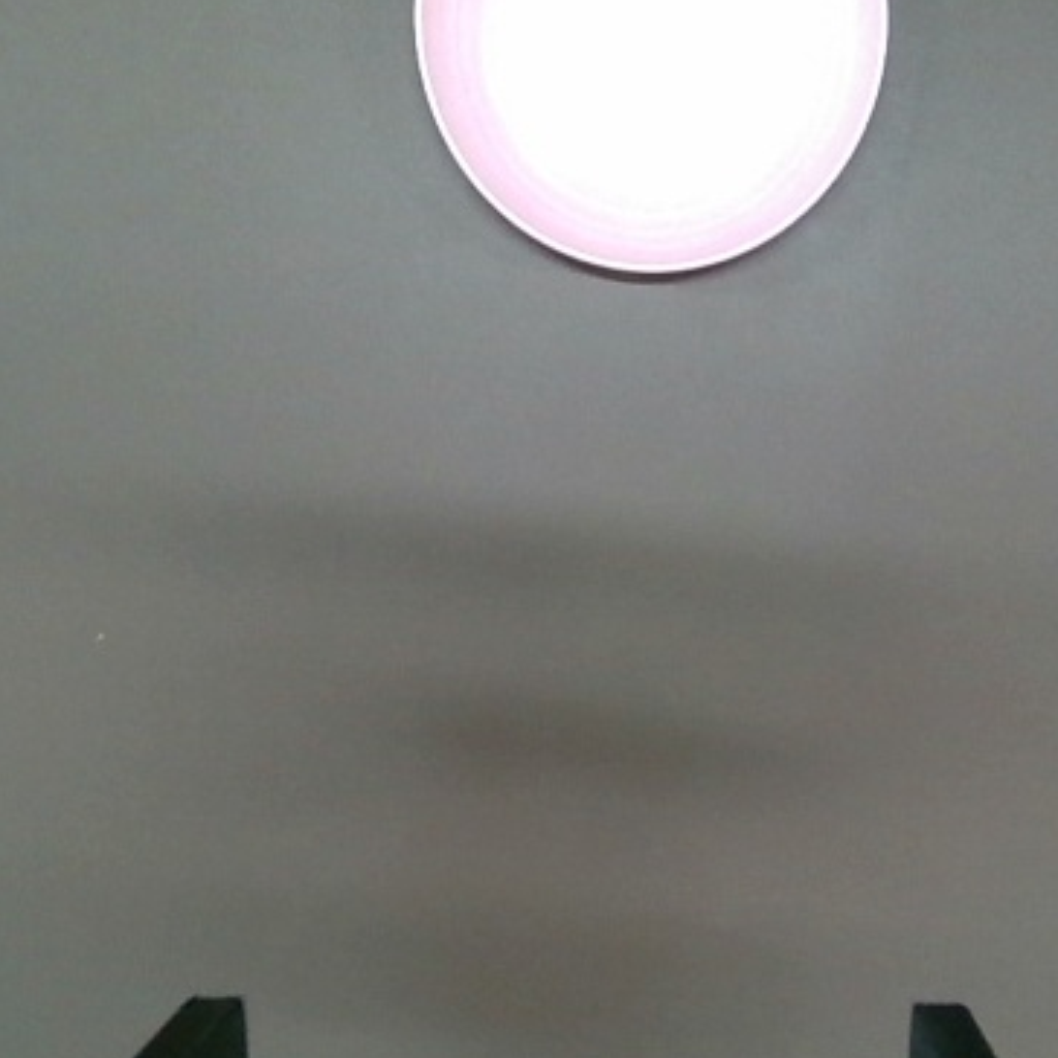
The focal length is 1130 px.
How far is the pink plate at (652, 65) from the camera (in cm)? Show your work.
Physical size ≈ 19.3 cm
Opposite edges: (422, 82), (879, 82)
Apparent size = 879 - 422 = 457 px
Distance from the camera = focal length * physical size / apparent size = 1130 * 19.3 / 457 = 47.7 cm
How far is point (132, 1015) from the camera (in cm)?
59.1
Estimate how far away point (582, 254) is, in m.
0.492
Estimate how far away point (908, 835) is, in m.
0.576
